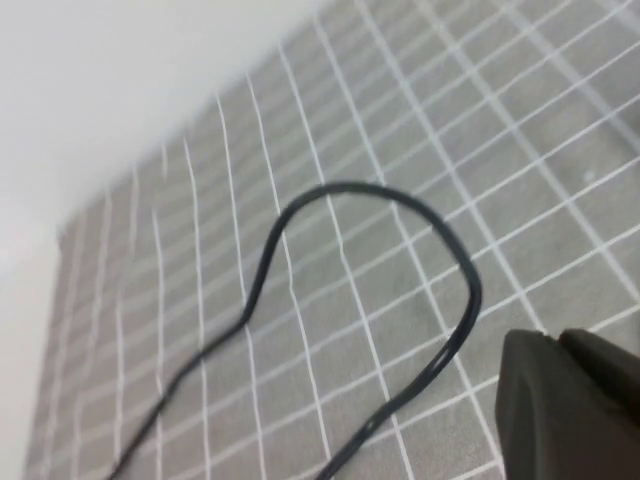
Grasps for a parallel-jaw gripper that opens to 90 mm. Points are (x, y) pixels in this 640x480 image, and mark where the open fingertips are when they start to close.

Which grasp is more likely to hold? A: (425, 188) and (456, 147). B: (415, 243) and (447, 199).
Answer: B

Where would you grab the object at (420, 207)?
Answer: [[409, 238], [436, 199]]

